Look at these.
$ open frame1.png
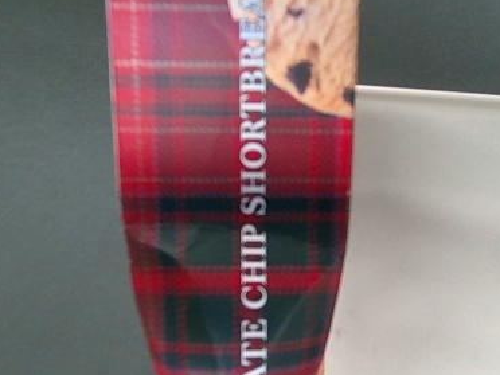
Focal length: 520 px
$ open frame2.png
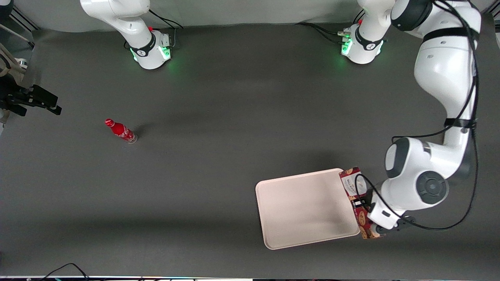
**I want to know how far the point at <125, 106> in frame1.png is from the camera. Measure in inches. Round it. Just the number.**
3

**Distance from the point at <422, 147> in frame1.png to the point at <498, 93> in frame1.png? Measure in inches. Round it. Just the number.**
2

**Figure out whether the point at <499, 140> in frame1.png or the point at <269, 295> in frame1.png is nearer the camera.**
point at <269, 295> in frame1.png

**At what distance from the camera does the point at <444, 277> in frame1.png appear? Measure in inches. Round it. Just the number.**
11

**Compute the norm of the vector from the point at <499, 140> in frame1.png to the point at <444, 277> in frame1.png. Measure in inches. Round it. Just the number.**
3

